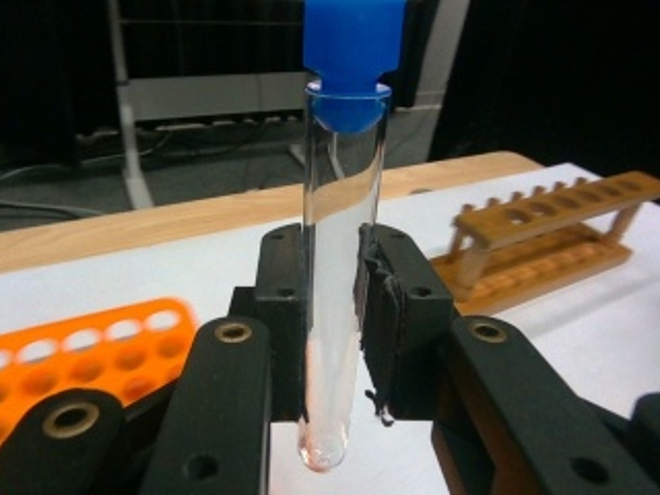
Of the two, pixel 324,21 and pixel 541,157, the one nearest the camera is pixel 324,21.
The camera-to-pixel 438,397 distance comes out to 8 cm.
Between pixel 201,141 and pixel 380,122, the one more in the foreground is pixel 380,122.
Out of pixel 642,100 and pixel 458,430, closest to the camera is pixel 458,430.
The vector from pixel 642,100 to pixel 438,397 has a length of 121 cm.
